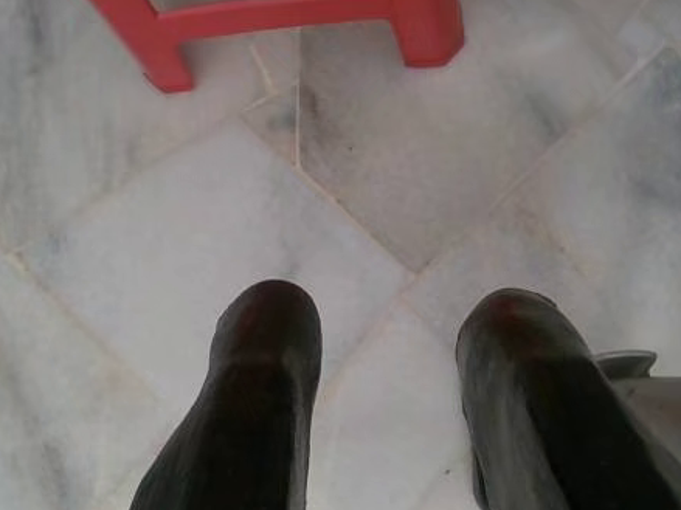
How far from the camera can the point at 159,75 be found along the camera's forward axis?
661 mm

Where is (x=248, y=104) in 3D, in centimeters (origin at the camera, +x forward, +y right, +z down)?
(68.5, -9.9, -16.1)

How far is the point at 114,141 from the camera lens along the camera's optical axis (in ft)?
2.32

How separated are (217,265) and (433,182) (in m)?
0.24

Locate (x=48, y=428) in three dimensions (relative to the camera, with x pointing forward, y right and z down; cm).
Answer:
(69.3, -32.9, 19.6)

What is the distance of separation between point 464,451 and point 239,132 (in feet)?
1.34

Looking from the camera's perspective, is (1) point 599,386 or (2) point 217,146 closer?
(1) point 599,386

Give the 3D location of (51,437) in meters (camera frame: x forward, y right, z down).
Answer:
(0.691, -0.325, 0.207)

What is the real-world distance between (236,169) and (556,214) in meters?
0.34

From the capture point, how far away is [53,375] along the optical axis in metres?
0.70

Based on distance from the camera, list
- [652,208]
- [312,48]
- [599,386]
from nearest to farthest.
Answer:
1. [599,386]
2. [652,208]
3. [312,48]

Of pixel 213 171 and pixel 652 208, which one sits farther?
pixel 213 171

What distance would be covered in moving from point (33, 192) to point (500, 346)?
74.1cm

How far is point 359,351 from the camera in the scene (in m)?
0.64

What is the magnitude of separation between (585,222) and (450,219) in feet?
0.44

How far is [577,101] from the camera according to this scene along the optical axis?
0.64 m

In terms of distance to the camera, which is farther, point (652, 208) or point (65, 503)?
point (65, 503)

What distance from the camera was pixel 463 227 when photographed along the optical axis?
64.2 cm

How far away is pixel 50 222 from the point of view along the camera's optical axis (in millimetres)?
712

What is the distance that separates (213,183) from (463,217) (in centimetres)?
26.9

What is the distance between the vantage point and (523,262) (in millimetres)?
631

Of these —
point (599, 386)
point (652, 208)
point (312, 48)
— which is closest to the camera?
point (599, 386)

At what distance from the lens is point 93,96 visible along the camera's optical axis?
0.71m
